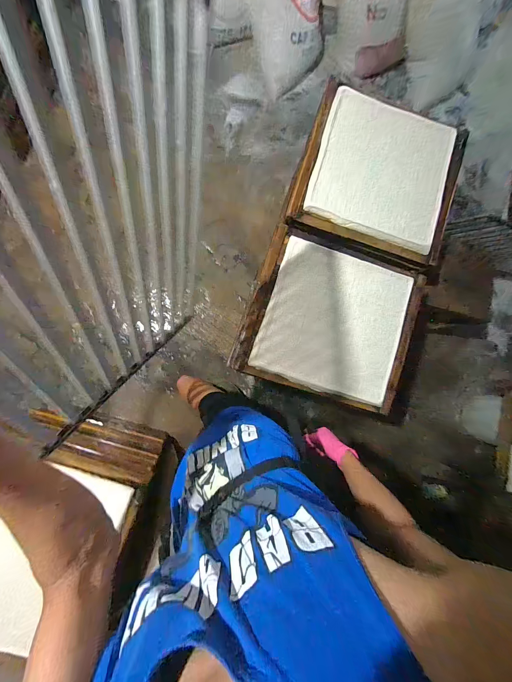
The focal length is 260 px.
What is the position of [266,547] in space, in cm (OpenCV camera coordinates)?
(1.0, 20.1, 25.3)

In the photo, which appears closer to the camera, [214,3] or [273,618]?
[273,618]

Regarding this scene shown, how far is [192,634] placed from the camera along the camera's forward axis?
195mm

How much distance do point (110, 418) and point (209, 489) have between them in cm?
105.9

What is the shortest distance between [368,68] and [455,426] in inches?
84.48

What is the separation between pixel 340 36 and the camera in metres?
1.490

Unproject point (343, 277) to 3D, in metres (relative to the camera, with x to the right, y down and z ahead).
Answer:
(0.300, -0.219, 0.898)

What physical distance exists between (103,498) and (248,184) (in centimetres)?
154.2

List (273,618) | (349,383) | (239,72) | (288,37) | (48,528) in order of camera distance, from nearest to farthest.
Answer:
1. (273,618)
2. (48,528)
3. (349,383)
4. (288,37)
5. (239,72)

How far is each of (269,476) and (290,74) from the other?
2051mm

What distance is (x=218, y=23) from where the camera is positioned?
1485mm

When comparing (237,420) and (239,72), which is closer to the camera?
(237,420)

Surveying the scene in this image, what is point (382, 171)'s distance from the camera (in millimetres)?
935

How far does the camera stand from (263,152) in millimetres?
1593

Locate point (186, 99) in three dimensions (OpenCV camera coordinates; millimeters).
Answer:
(-93, -324, 351)

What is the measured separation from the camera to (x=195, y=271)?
4.486 ft

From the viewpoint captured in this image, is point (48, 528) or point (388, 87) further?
point (388, 87)

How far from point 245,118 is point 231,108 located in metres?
0.128

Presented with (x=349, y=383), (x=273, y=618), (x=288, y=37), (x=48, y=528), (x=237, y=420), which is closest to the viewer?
(x=273, y=618)

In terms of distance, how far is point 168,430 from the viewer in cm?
137.3

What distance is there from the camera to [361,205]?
91.1 centimetres

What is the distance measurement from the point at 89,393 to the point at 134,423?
96.9 centimetres

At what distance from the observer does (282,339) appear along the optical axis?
0.861 metres
